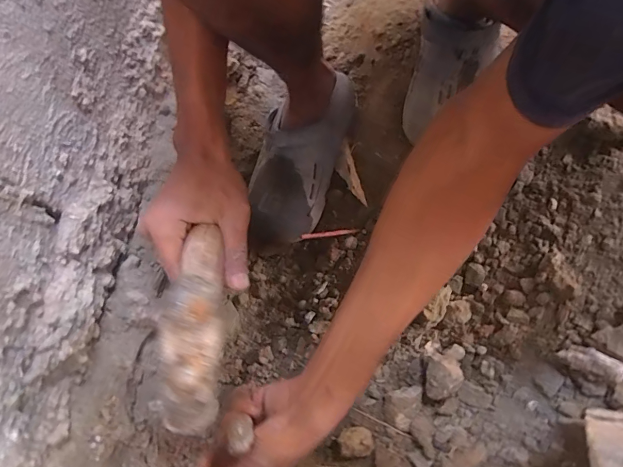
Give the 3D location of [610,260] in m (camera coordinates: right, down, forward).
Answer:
(0.306, 0.028, 0.395)

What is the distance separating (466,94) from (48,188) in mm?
345

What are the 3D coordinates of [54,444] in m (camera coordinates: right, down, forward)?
(-0.242, 0.199, 0.390)

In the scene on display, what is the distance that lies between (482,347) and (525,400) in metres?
0.063

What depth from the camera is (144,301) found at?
1.478 feet

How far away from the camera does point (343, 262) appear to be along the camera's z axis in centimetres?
52.6

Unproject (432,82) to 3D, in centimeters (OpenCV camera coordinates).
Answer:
(15.5, -19.3, 50.1)

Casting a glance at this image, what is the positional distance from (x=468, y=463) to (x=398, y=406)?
78 mm

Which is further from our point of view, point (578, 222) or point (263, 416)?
point (578, 222)

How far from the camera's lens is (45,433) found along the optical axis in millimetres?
380

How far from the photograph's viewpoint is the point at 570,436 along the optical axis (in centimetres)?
35.0

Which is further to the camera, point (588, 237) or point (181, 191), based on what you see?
point (588, 237)

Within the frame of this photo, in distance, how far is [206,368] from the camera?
0.221 m

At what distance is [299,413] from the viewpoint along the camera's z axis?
1.125ft

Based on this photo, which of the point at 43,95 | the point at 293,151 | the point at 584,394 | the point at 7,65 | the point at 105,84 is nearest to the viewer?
the point at 7,65

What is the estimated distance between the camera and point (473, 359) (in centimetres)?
43.0

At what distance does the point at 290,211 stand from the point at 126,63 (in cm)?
24.8

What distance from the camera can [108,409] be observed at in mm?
432

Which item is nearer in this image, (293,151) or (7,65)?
(7,65)

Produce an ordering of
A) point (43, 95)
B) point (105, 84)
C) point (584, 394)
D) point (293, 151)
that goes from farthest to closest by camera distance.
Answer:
point (293, 151)
point (105, 84)
point (584, 394)
point (43, 95)

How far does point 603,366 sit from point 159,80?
54.7 centimetres

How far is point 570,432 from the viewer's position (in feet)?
1.153

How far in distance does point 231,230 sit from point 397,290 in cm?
14.4
